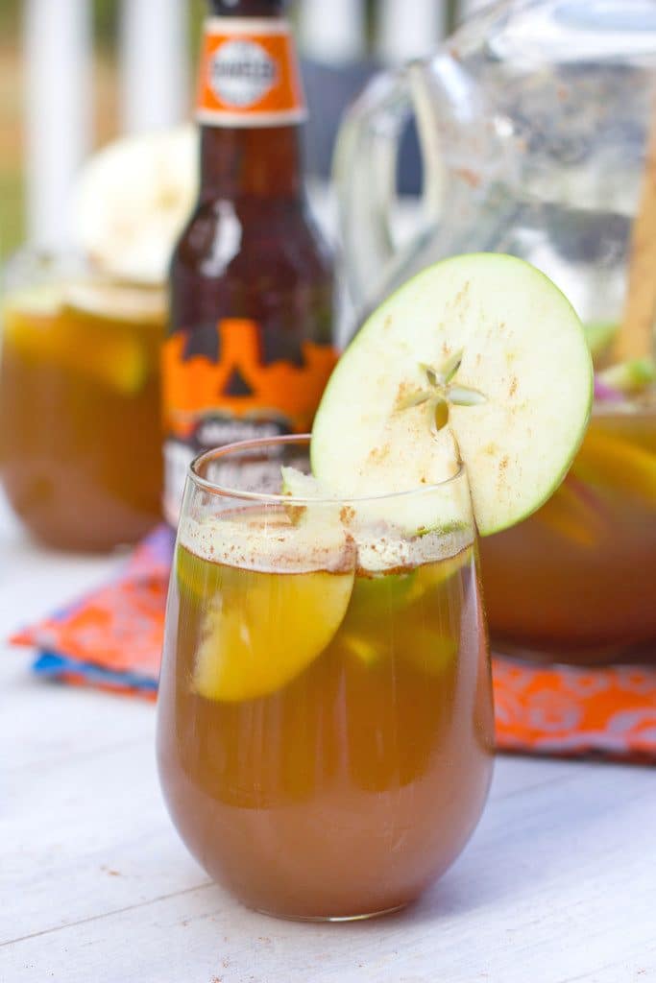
camera-to-pitcher handle distance	0.786 m.
the spot at <248, 408> depth from viewpoint	0.743 m.
the green apple slice at <460, 393> depth value	0.560 m.
point-to-point distance the orange pumpkin label at <233, 393>–the green apple slice at <460, 393>	0.194 m.
depth of the spot at <560, 609>	0.673 m.
farther from viewpoint the stemless wine glass at <323, 688> vs the orange pumpkin label at <233, 393>	The orange pumpkin label.
range to the glass rim at <293, 498>	0.523 m.
camera-to-spot at <236, 366> distance	0.741 m.
